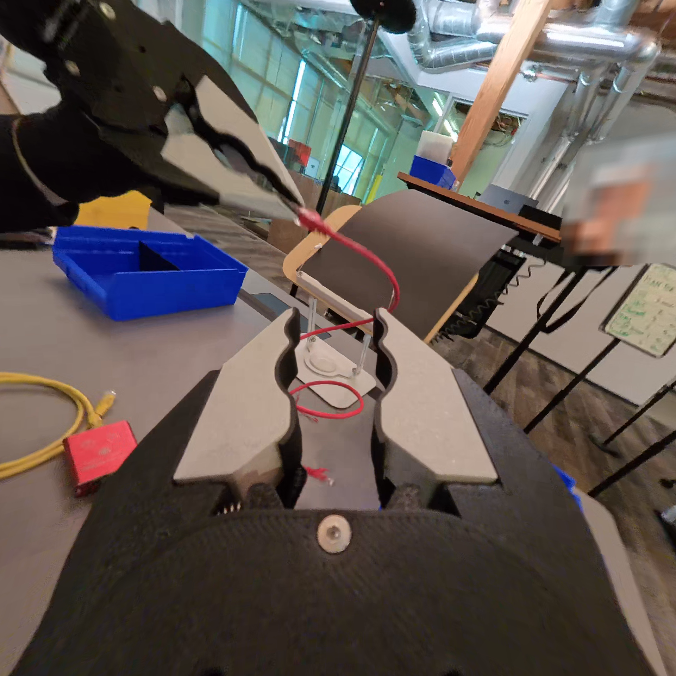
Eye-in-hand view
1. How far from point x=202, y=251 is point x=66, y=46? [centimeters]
Just about 63 centimeters.
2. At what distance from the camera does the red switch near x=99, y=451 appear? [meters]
About 0.30 meters from the camera.
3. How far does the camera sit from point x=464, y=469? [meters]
Maybe 0.06 meters.
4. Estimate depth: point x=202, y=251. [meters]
0.75 meters or so.
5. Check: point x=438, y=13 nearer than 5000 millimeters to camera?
yes
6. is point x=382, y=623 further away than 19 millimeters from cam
yes
